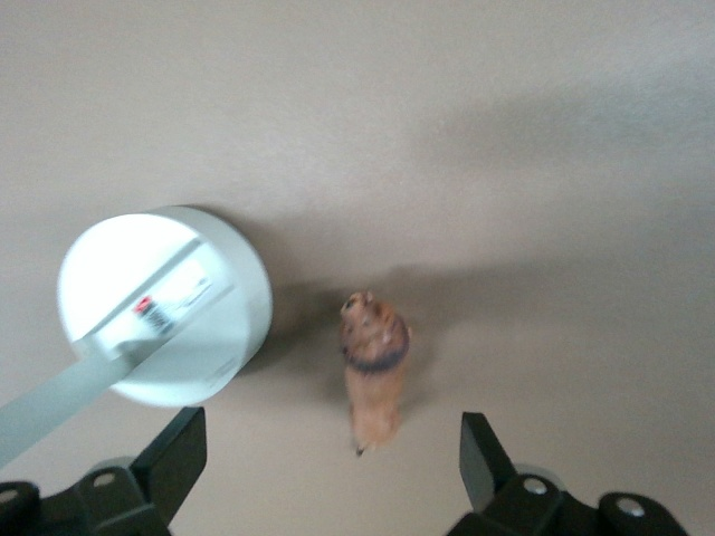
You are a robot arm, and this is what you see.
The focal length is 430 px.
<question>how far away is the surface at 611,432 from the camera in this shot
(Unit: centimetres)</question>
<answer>I'd say 26 cm.</answer>
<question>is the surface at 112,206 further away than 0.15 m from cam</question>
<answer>Yes</answer>
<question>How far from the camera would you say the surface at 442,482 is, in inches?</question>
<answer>That's 11 in.</answer>
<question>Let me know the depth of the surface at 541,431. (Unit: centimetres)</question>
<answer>Approximately 27 cm.</answer>
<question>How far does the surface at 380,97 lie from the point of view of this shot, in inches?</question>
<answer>It's roughly 9 in from the lens.</answer>
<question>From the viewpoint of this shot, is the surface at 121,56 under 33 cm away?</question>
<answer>Yes</answer>
